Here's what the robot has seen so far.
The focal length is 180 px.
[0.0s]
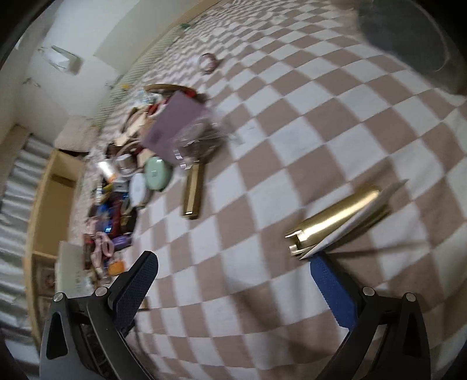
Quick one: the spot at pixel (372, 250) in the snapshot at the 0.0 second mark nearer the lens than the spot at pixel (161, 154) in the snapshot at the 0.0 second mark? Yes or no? Yes
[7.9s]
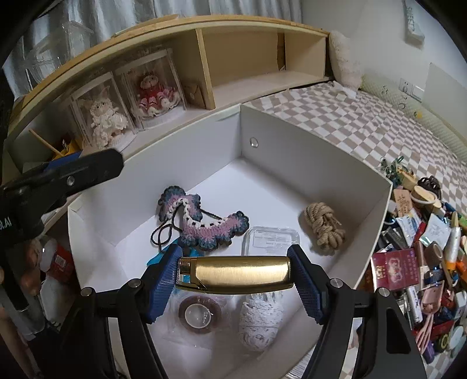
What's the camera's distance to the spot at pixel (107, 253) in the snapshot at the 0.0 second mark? 11.5 inches
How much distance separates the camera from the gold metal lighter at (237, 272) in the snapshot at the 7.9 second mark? 3.9 inches
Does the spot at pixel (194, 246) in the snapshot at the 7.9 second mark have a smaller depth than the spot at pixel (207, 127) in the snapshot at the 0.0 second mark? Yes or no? No
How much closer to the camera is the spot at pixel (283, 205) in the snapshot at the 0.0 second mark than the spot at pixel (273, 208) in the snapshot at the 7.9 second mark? 5.7 inches
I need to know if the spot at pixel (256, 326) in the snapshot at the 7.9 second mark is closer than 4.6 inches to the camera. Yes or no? No
